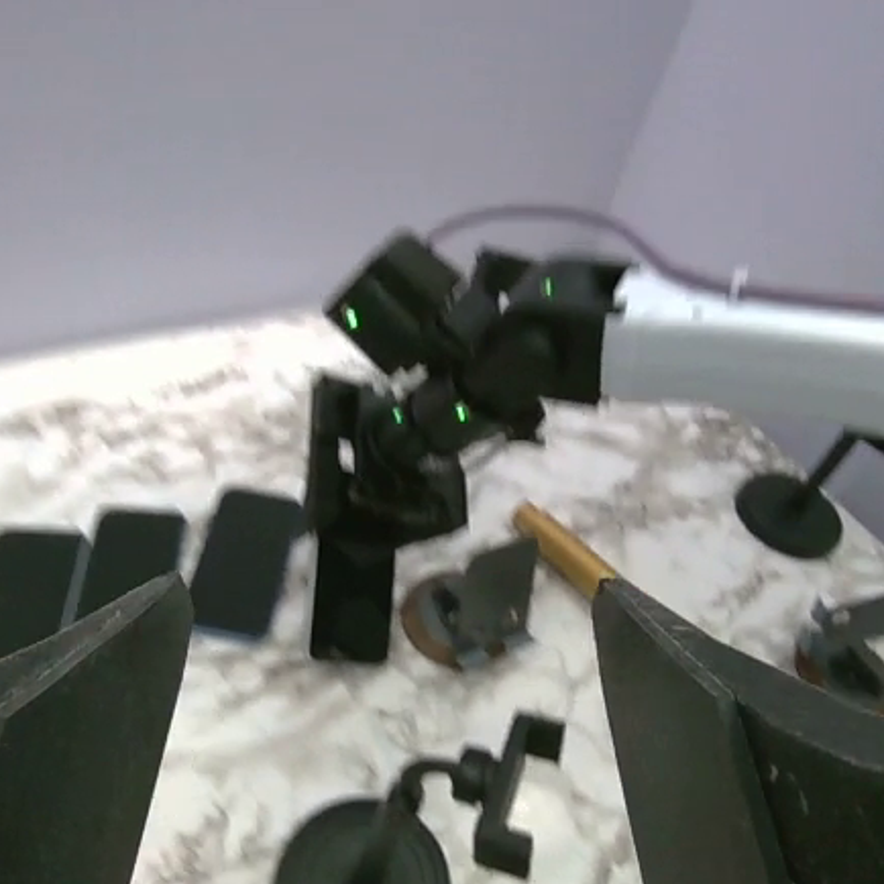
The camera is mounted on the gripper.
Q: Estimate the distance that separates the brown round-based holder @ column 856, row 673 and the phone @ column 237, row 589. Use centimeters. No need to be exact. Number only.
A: 53
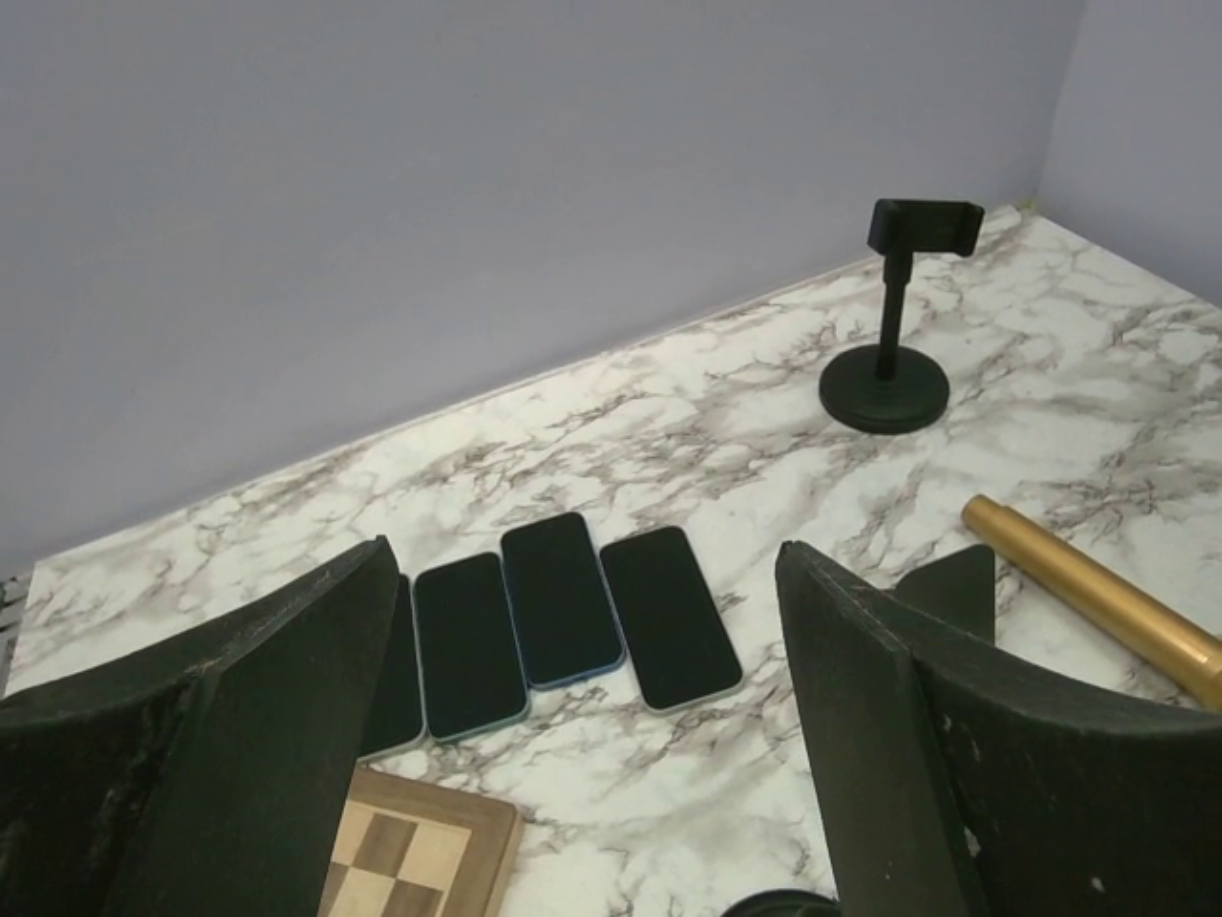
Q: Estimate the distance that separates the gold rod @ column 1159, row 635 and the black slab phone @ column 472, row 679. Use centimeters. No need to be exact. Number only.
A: 44
